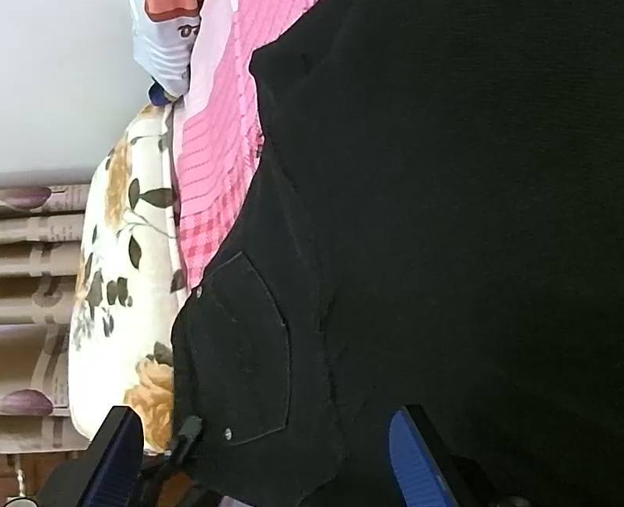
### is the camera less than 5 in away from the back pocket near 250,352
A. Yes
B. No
B. No

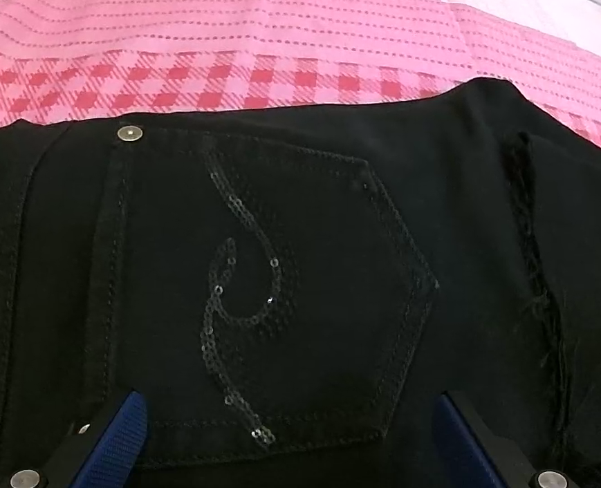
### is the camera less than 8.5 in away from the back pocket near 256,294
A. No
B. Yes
B. Yes

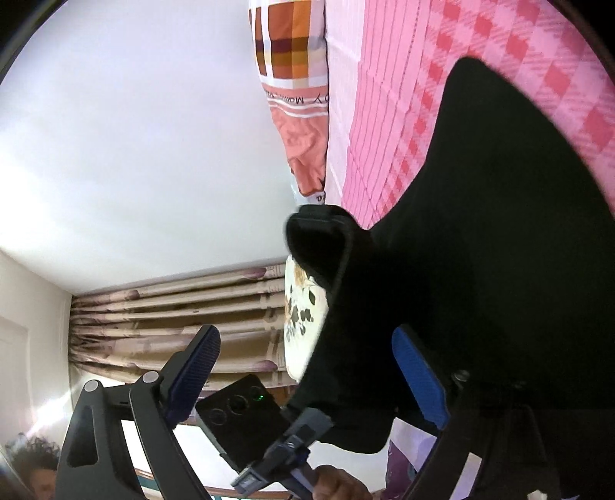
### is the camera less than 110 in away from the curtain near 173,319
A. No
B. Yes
B. Yes

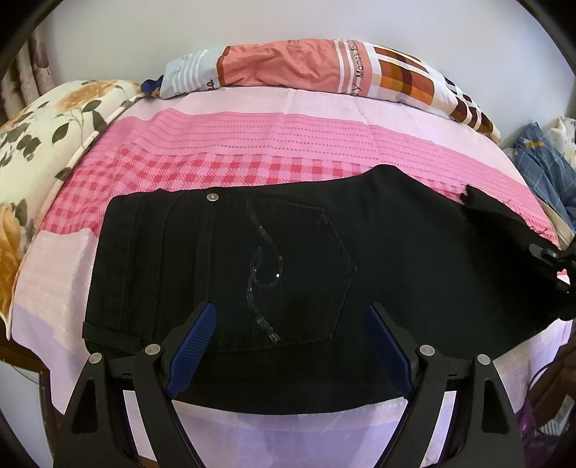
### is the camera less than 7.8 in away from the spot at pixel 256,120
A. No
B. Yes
A. No

